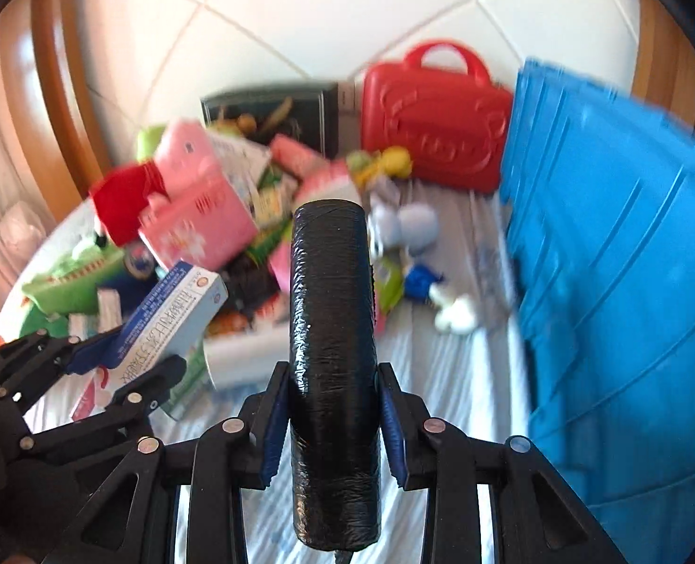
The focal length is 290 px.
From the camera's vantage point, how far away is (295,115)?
1.611ft

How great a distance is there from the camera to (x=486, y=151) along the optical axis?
0.44 metres

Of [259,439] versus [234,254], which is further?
[234,254]

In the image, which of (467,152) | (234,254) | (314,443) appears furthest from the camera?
(467,152)

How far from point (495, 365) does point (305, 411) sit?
0.27 meters

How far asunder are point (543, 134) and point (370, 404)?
0.34 m

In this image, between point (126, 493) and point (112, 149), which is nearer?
point (126, 493)

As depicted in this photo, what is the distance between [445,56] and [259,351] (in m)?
0.66

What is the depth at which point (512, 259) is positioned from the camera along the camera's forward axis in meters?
0.39

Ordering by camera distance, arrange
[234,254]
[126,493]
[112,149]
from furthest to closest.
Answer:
[112,149] → [234,254] → [126,493]

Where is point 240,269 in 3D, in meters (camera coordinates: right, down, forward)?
(-0.126, -0.016, 0.326)

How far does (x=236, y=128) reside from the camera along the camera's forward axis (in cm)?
46.9

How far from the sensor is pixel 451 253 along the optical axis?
41.2cm

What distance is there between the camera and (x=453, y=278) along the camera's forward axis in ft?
1.24

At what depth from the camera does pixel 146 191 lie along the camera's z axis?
29.1 cm

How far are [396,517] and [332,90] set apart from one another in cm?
65.4

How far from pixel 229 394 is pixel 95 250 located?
0.28 metres

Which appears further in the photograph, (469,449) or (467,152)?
(467,152)

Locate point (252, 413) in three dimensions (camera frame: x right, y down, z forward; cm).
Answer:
(-3.1, 4.3, 8.5)

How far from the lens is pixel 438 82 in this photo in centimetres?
39.6

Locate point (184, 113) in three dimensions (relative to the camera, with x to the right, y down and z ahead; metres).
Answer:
(-0.406, -0.436, 0.561)

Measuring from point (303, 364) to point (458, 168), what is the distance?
51.1 centimetres

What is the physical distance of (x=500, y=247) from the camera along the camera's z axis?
0.42 m
